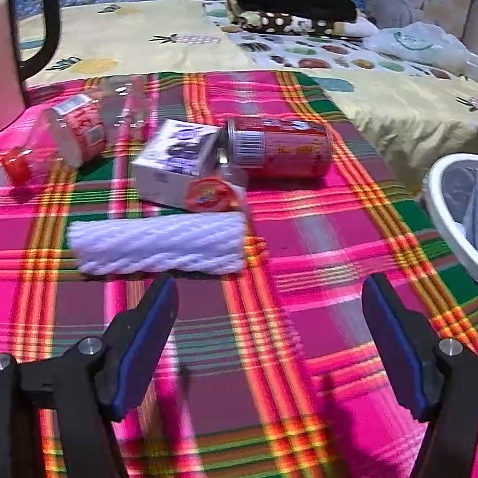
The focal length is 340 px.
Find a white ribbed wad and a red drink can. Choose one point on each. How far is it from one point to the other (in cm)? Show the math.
White ribbed wad: at (159, 248), depth ≈ 19.7 cm
Red drink can: at (282, 147), depth ≈ 26.0 cm
Offset across the image ≈ 10.3 cm
Depth offset = 26.0 - 19.7 = 6.3 cm
Distance = √(offset across the image² + depth offset²) = √(10.3² + 6.3²) = 12.1 cm
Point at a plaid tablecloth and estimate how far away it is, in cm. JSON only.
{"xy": [328, 360], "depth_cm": 17.2}
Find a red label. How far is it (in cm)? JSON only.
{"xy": [72, 137], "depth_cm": 23.8}
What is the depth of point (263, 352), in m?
0.17
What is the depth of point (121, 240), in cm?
18.9
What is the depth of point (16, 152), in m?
0.21
